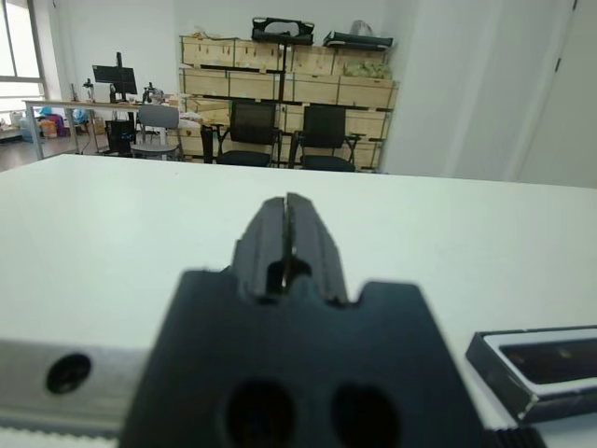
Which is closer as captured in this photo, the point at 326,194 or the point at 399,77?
the point at 326,194

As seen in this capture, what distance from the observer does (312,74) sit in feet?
9.761

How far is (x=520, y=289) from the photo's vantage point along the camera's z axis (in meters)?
0.264

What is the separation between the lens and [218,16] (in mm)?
3035

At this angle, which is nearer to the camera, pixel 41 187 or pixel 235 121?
pixel 41 187

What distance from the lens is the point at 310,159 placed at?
9.382 ft

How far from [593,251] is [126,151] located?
163.70 inches

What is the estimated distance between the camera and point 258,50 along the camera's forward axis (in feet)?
9.416

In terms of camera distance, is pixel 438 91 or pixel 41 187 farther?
pixel 438 91

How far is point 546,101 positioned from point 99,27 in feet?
16.498

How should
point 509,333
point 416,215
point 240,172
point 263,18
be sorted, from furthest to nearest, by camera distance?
point 263,18
point 240,172
point 416,215
point 509,333

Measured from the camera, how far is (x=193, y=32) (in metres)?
3.095

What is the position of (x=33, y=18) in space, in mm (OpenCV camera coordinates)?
(-3528, -2912, 3635)

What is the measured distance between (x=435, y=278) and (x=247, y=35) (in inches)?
142.43

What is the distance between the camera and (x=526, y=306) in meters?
0.239

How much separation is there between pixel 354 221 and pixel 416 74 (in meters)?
2.905

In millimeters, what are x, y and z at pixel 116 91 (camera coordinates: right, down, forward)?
(-2094, -1663, 3393)

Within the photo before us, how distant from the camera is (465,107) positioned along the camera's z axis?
8.535 feet

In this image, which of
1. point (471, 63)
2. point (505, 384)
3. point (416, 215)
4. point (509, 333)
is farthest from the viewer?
point (471, 63)

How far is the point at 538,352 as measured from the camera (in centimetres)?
16.7

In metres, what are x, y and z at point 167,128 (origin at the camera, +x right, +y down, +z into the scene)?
(-1.157, -0.961, 2.709)

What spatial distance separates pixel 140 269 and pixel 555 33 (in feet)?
11.777

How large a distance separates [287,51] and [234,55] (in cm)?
56.2
